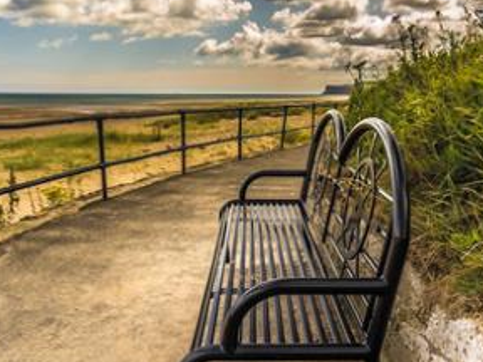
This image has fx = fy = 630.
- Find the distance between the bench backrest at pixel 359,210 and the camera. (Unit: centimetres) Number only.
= 197.7
